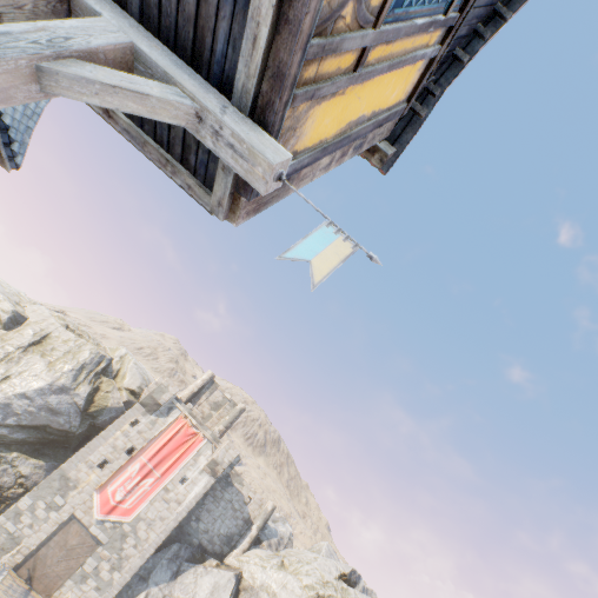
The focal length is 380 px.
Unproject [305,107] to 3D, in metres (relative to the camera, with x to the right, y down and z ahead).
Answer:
(0.06, -1.39, 2.82)

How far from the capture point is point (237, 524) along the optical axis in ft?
108

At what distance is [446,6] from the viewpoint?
359 cm

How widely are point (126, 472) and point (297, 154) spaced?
104ft

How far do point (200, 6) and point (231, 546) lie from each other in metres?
38.1

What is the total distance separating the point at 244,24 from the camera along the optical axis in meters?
2.25

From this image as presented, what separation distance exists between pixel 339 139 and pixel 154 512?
3229 cm

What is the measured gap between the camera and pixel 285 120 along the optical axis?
8.95ft

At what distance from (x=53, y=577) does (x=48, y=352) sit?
626 inches

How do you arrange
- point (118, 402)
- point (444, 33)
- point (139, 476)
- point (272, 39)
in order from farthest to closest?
1. point (118, 402)
2. point (139, 476)
3. point (444, 33)
4. point (272, 39)

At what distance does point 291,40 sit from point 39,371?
3437 cm

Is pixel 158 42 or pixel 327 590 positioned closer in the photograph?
pixel 158 42

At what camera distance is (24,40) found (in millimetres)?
2191

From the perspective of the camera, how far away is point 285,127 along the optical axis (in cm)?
280

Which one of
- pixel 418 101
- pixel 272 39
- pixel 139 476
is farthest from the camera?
pixel 139 476

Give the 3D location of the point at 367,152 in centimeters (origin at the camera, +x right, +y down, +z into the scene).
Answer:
(100, -206, 539)

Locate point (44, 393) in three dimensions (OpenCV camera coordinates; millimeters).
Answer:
(-18629, 7066, 28699)

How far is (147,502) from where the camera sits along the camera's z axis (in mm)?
28342

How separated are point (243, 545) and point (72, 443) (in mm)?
16402

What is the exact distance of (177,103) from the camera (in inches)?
96.2

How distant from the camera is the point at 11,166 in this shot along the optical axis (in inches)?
222

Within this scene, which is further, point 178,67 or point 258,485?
point 258,485

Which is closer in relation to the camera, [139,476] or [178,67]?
[178,67]
